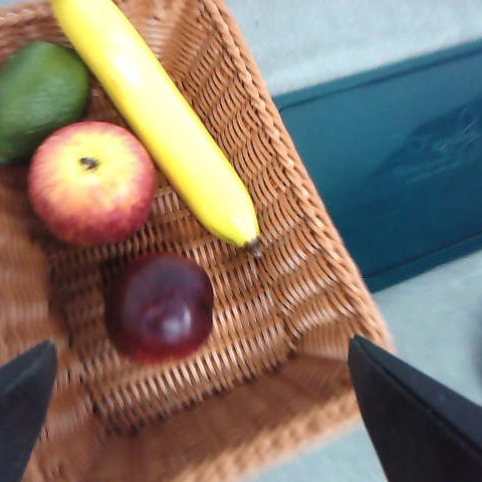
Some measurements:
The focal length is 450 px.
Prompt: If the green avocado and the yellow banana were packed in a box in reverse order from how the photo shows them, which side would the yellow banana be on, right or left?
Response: left

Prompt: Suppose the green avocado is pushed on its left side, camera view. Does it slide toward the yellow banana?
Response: yes

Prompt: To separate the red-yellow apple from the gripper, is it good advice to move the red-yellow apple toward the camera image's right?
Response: no

